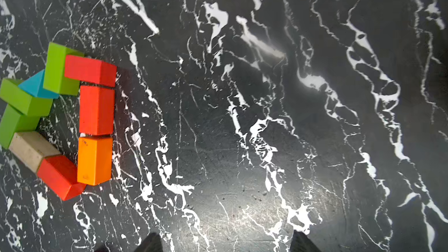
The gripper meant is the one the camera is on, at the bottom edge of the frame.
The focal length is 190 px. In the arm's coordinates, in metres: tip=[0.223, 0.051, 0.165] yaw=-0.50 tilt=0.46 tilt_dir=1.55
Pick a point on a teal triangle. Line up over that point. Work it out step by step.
Teal triangle: pixel (32, 85)
Spot straight below the gripper: (256, 167)
Error right in the picture ≈ -0.315 m
Error up in the picture ≈ 0.099 m
Picture right, in the arm's axes = (cos(yaw), sin(yaw)) = (cos(-0.50), sin(-0.50)) = (0.878, -0.479)
Picture up, in the arm's axes = (-sin(yaw), cos(yaw)) = (0.479, 0.878)
Move = error right × picture right + error up × picture up = -0.315 × (0.878, -0.479) + 0.099 × (0.479, 0.878) = (-0.229, 0.238) m
Target = tip + move = (0.223, 0.051) + (-0.229, 0.238) = (-0.006, 0.289) m
Length of the move = √((-0.229)² + 0.238²) = 0.330 m
Lined up to begin with (within 0.02 m)? 0.330 ≥ 0.02, so no
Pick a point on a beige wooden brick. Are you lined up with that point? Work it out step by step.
Beige wooden brick: pixel (30, 146)
Spot straight below the gripper: (256, 167)
Error right in the picture ≈ -0.329 m
Error up in the picture ≈ 0.016 m
Picture right, in the arm's axes = (cos(yaw), sin(yaw)) = (cos(-0.50), sin(-0.50)) = (0.878, -0.479)
Picture up, in the arm's axes = (-sin(yaw), cos(yaw)) = (0.479, 0.878)
Move = error right × picture right + error up × picture up = -0.329 × (0.878, -0.479) + 0.016 × (0.479, 0.878) = (-0.281, 0.172) m
Target = tip + move = (0.223, 0.051) + (-0.281, 0.172) = (-0.058, 0.223) m
Length of the move = √((-0.281)² + 0.172²) = 0.329 m
Lined up (within 0.02 m)? 0.329 ≥ 0.02, so no
